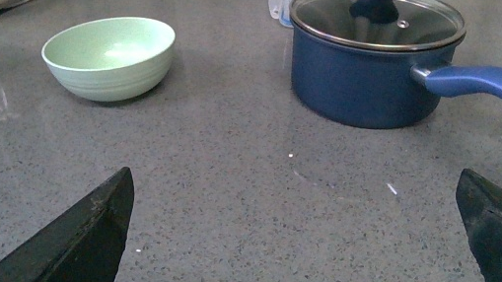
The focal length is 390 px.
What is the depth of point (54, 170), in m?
0.328
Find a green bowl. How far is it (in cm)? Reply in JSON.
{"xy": [103, 46], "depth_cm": 46.9}
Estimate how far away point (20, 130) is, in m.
0.375
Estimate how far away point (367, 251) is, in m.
0.260
